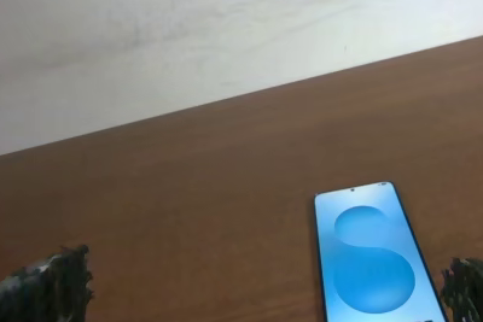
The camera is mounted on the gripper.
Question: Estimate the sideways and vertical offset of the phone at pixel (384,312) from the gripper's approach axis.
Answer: 70 millimetres to the right, then 140 millimetres down.

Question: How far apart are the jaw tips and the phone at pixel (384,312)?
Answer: About 189 millimetres.

